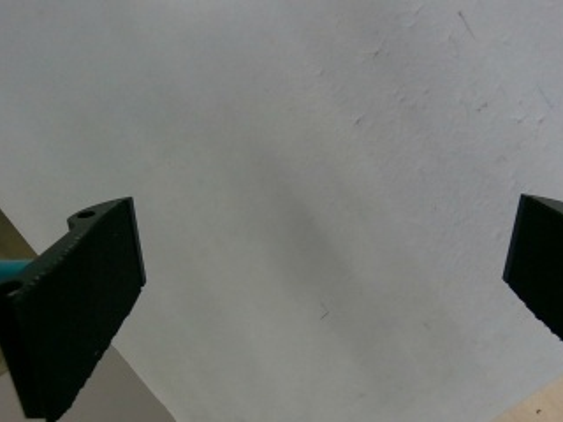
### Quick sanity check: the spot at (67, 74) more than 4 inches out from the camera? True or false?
true

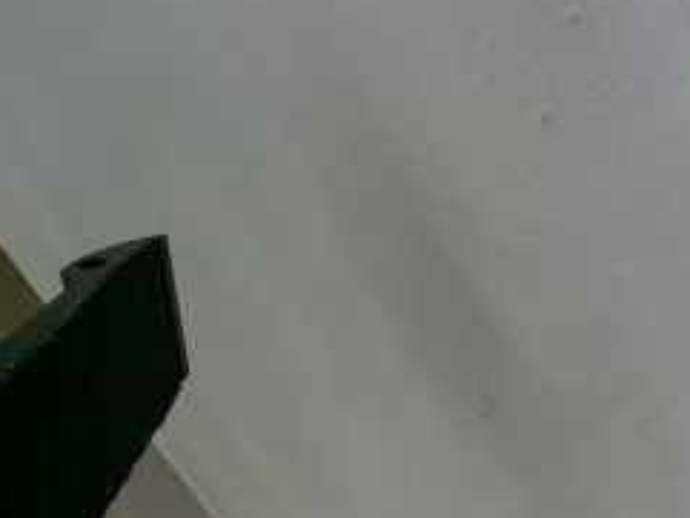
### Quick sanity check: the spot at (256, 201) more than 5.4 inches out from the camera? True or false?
true

